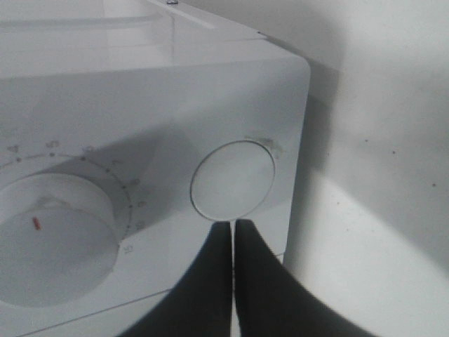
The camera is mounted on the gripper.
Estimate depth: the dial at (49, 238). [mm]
96
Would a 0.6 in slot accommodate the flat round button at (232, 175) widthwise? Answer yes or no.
no
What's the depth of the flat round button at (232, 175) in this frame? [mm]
130
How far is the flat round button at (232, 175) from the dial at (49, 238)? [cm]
6.2
